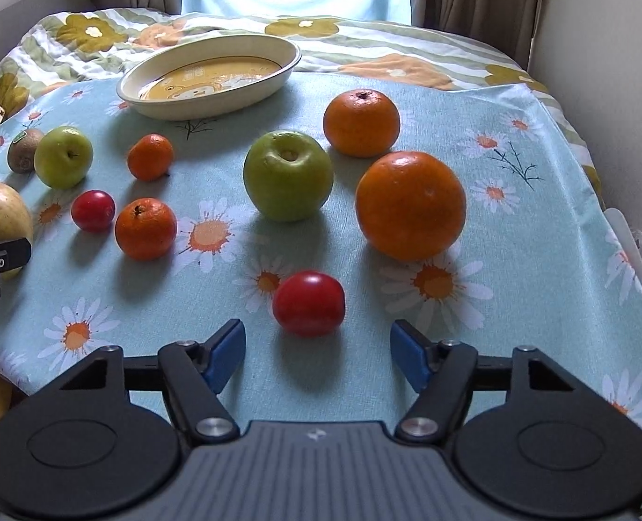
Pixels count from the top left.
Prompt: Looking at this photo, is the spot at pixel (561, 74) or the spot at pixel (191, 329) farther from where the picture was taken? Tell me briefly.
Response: The spot at pixel (561, 74) is deeper.

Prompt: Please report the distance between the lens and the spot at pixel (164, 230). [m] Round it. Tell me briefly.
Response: Roughly 0.18 m from the viewpoint.

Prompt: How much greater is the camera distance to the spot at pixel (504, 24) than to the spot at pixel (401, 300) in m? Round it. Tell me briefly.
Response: 0.86 m farther.

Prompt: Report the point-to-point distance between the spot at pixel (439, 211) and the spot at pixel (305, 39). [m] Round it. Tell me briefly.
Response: Just about 0.99 m.

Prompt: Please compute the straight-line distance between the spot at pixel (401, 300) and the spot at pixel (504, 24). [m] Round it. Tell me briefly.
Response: Roughly 1.49 m in a straight line.

